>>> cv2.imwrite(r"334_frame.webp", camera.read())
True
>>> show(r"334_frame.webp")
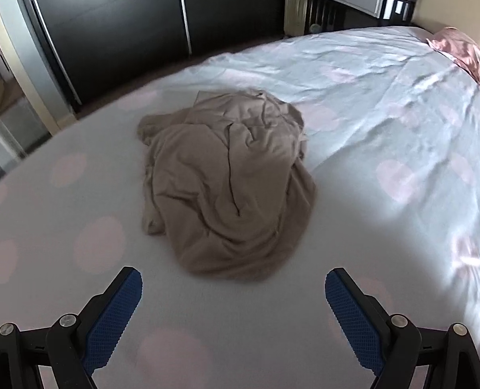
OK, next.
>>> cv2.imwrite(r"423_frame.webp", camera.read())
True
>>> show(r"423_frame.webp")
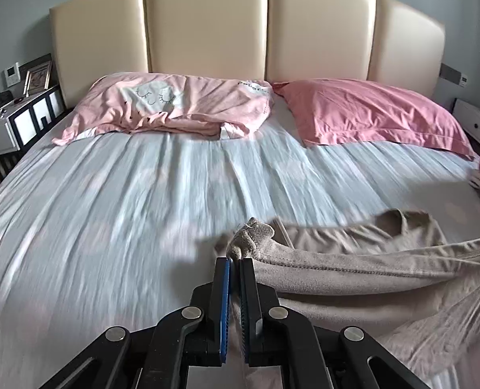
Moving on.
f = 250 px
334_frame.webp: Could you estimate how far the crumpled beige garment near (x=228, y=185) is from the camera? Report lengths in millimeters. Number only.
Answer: 240
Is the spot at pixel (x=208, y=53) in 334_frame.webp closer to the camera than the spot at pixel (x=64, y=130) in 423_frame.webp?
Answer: No.
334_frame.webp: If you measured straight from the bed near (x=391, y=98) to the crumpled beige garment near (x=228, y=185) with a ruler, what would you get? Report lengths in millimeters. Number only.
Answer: 372
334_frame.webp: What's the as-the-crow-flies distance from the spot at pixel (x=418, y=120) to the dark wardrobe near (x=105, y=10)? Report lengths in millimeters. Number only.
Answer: 1312
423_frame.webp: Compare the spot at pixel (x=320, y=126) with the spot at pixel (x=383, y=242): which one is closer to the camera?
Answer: spot at pixel (x=383, y=242)
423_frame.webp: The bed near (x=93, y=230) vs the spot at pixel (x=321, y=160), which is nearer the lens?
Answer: bed near (x=93, y=230)
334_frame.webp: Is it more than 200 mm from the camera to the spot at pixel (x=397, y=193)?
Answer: Yes.
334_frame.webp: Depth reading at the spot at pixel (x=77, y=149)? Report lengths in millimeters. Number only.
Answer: 307
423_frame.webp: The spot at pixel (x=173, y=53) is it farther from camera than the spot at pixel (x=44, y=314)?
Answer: Yes.
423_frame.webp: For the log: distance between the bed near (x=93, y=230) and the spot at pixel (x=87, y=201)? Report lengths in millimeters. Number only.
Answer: 87
